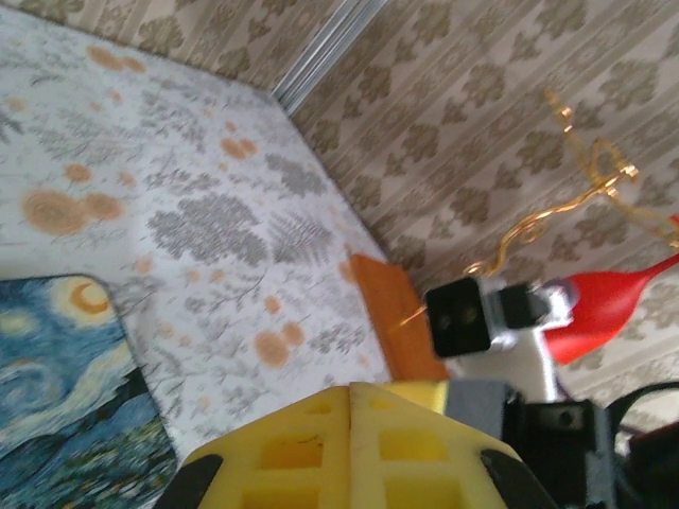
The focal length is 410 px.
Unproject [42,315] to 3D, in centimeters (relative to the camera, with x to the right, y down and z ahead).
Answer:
(-15.3, 3.1, 20.9)

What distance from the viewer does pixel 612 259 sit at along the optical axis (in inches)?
23.47

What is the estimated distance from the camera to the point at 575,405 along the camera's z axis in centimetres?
17.0

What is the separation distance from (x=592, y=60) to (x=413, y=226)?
1.182 ft

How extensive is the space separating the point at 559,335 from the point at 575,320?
0.02 meters

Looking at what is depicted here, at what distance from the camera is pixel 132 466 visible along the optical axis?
19.8 cm

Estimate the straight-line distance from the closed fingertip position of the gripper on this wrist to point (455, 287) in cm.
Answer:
15.0

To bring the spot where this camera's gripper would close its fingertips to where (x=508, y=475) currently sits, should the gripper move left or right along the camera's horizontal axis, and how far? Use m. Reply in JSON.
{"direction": "right", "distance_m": 0.021}

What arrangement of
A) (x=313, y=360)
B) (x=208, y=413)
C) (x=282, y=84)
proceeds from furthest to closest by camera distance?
(x=282, y=84) > (x=313, y=360) > (x=208, y=413)

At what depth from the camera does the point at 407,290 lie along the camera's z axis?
0.66m

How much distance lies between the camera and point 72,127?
0.40 meters

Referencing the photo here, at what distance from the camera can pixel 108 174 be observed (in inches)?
15.57

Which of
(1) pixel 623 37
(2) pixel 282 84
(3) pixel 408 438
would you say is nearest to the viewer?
(3) pixel 408 438

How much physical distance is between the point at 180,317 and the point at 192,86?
400 mm

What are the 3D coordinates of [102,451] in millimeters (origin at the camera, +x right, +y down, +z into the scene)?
(-114, 92, 193)

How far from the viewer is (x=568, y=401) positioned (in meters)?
0.17

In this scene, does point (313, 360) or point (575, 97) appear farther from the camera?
point (575, 97)

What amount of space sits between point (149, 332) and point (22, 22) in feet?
1.23

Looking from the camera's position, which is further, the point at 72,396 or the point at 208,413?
the point at 208,413

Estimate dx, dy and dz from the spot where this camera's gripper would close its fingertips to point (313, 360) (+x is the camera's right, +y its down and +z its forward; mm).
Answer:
(-34, 78, 350)

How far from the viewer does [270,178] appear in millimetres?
603

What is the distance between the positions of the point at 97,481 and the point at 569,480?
0.20 m

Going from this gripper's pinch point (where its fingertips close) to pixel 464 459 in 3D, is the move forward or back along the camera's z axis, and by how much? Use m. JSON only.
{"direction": "back", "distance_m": 0.033}

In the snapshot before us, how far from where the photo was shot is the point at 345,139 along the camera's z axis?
79.3cm

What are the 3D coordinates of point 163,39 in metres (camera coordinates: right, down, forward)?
(-0.256, -0.308, 0.585)

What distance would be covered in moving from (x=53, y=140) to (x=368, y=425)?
1.396 feet
